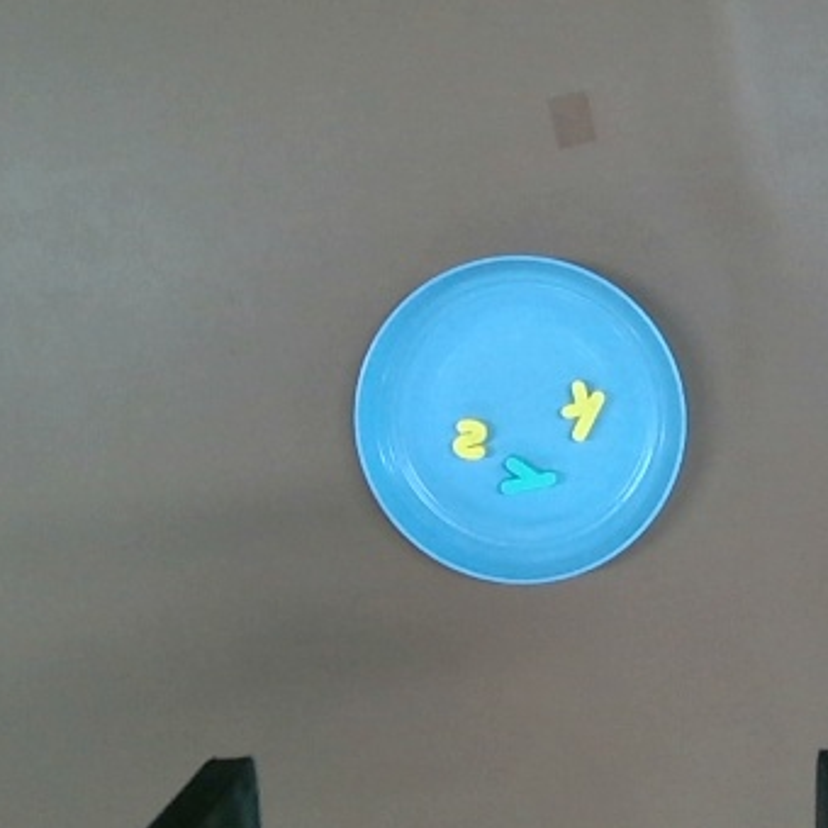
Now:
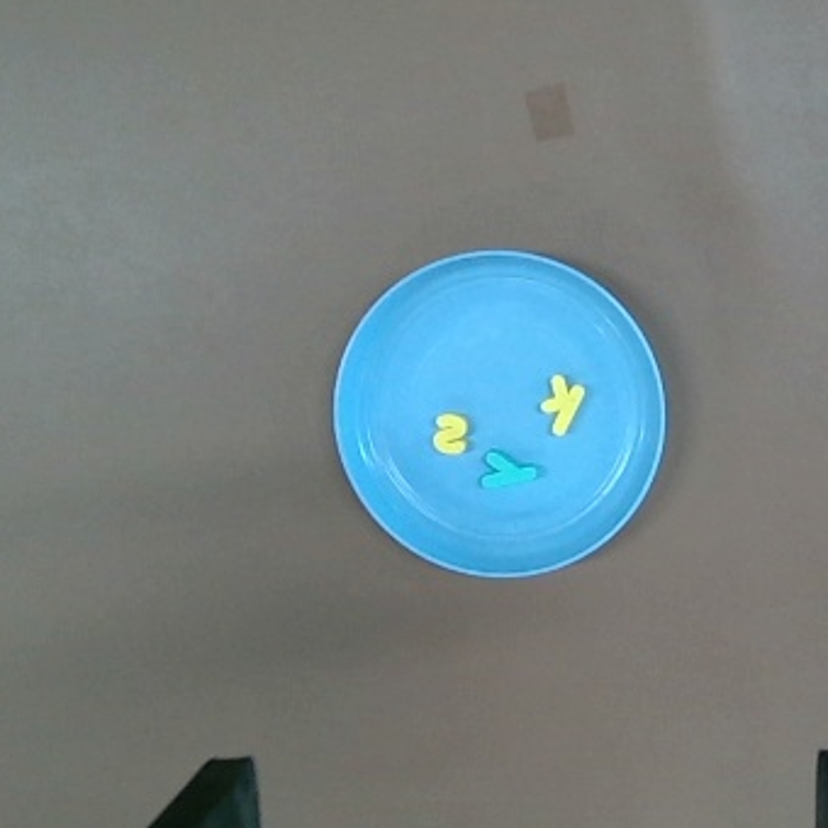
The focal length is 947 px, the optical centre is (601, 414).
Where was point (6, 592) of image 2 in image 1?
[20, 596]
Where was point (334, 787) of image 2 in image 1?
[348, 797]
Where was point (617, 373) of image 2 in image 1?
[637, 379]
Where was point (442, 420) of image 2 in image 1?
[462, 425]
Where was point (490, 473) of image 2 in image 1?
[510, 479]
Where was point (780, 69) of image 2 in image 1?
[801, 78]
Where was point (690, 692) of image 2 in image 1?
[708, 702]
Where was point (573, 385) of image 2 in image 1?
[593, 391]
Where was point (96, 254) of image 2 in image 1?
[119, 257]
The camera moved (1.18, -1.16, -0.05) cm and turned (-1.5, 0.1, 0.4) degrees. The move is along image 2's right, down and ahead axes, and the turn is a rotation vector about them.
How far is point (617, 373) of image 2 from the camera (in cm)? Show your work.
Same point in image 1: (637, 379)
Lens distortion: small
With the camera's turn undone = (637, 379) rotated by (1.5, -0.1, -0.4) degrees = (635, 354)
Disparity in y = 354 − 373 = -19 px
Pixels from centre = 354 − 414 = -60 px
Depth = (focal length × move down − pixels from centre × move ahead) / disparity = (947 × (-1.16) − (-60) × (-0.05)) / (-19) = (-1098.52 − 3) / (-19) = -1101.52 / (-19) = 58.0 cm
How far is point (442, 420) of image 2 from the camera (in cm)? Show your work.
Same point in image 1: (462, 425)
Lens distortion: small
With the camera's turn undone = (462, 425) rotated by (1.5, -0.1, -0.4) degrees = (460, 401)
Disparity in y = 401 − 420 = -19 px
Pixels from centre = 401 − 414 = -13 px
Depth = (focal length × move down − pixels from centre × move ahead) / disparity = (947 × (-1.16) − (-13) × (-0.05)) / (-19) = (-1098.52 − 0.65) / (-19) = -1099.17 / (-19) = 57.9 cm
